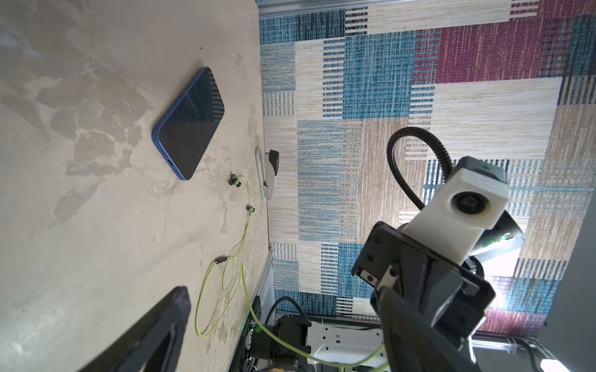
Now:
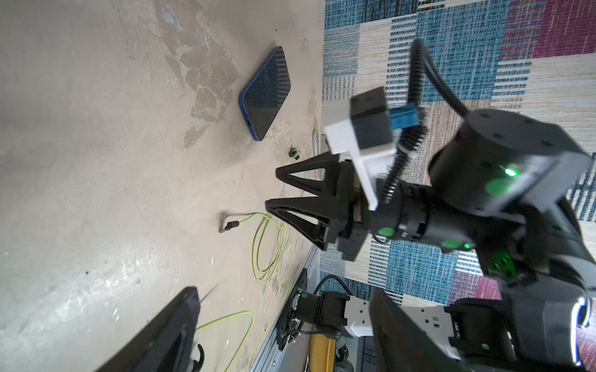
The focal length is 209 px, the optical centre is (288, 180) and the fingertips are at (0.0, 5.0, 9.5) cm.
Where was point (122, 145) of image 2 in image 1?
out of view
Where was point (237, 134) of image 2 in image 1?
[153, 179]
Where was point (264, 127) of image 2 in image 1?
[194, 161]
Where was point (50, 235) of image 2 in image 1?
out of view
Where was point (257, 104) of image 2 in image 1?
[181, 136]
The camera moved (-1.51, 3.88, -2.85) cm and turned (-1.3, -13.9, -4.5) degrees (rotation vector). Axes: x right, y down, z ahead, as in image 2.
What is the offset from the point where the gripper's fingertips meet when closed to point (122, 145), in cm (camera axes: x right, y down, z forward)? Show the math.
Same point in image 1: out of view, so can't triangulate
Depth ≈ 14.0 cm
Right of the camera ≈ -11.2 cm
Down from the camera ≈ -2.2 cm
Offset = (right, down, depth) - fingertips = (-11.2, -2.2, 14.0) - (0.0, 5.0, 9.5) = (-11.2, -7.2, 4.5) cm
Between the fingers? no
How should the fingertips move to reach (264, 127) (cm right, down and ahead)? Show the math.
Same point in image 1: (194, 161)
Lens distortion: small, but non-square pixels can throw off triangulation
Depth ≈ 30.1 cm
Right of the camera ≈ -3.4 cm
Down from the camera ≈ -7.1 cm
Offset = (right, down, depth) - fingertips = (-3.4, -7.1, 30.1) - (0.0, 5.0, 9.5) = (-3.4, -12.1, 20.6) cm
Between the fingers? no
